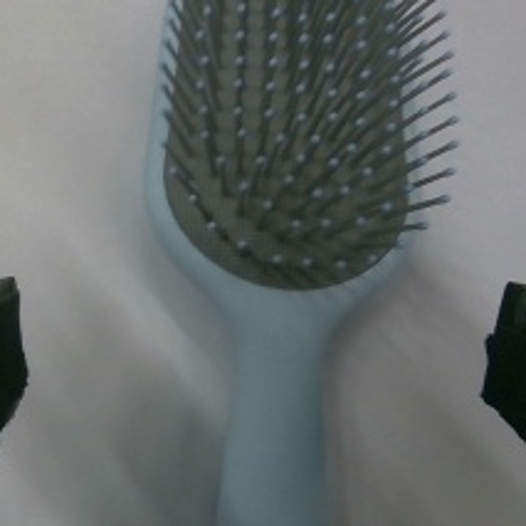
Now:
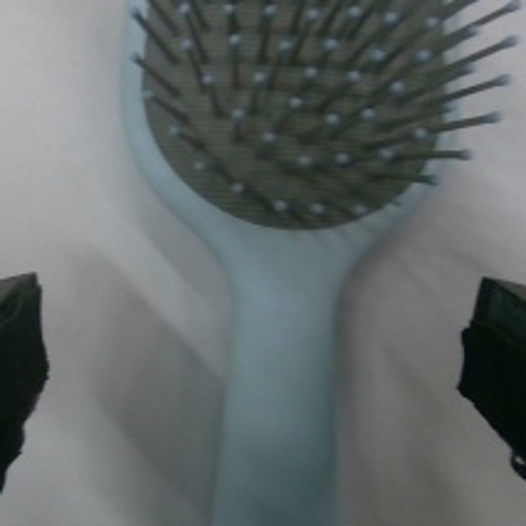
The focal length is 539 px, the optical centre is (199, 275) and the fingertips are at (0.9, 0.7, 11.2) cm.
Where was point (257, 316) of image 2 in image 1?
[255, 364]
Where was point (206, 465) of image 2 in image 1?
[204, 512]
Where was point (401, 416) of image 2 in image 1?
[387, 467]
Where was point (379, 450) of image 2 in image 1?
[366, 502]
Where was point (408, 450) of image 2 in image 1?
[395, 500]
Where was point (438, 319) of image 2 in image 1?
[416, 381]
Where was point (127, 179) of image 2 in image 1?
[144, 250]
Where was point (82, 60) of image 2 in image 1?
[112, 153]
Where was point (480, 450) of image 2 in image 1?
[464, 500]
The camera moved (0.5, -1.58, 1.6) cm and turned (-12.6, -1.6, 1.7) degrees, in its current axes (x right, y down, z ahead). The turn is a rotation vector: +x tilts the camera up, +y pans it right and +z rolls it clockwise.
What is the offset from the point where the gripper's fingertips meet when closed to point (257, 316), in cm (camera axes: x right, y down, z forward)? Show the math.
In image 1: (255, 364)
Lens distortion: small
Corrected for the turn = (255, 364) rotated by (12.6, 1.6, -1.7) degrees = (270, 243)
Disparity in y = 243 − 316 = -73 px
Pixels from centre = 243 − 275 = -32 px
Depth = (focal length × move down − pixels from centre × move ahead) ÷ disparity = (539 × (-1.58) − (-32) × 1.6) ÷ (-73) = (-851.62 − (-51.2)) ÷ (-73) = -800.42 ÷ (-73) = 11.0 cm
Right of the camera = (x − centre x) × depth ÷ focal length = (257 − 199) × 11.0 ÷ 539 = 1.2 cm
Down from the camera = (y − centre y) × depth ÷ focal length = (316 − 275) × 11.0 ÷ 539 = 0.8 cm
From the fingertips = (right, down, depth) − fingertips = (1.2, 0.8, 11.0) − (0.9, 0.7, 11.2) = (0.3, 0.1, -0.2) cm
If I closed now, would that point be between the fingertips? yes
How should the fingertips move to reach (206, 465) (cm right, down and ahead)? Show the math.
In image 1: (204, 512)
Lens distortion: small
Corrected for the turn = (204, 512) rotated by (12.6, 1.6, -1.7) degrees = (223, 381)
Disparity in y = 381 − 465 = -84 px
Pixels from centre = 381 − 275 = 106 px
Depth = (focal length × move down − pixels from centre × move ahead) ÷ disparity = (539 × (-1.58) − 106 × 1.6) ÷ (-84) = (-851.62 − 169.6) ÷ (-84) = -1021.22 ÷ (-84) = 12.2 cm
Right of the camera = (x − centre x) × depth ÷ focal length = (206 − 199) × 12.2 ÷ 539 = 0.2 cm
Down from the camera = (y − centre y) × depth ÷ focal length = (465 − 275) × 12.2 ÷ 539 = 4.3 cm
From the fingertips = (right, down, depth) − fingertips = (0.2, 4.3, 12.2) − (0.9, 0.7, 11.2) = (-0.7, 3.6, 1.0) cm
If I closed now, would that point be between the fingertips? no
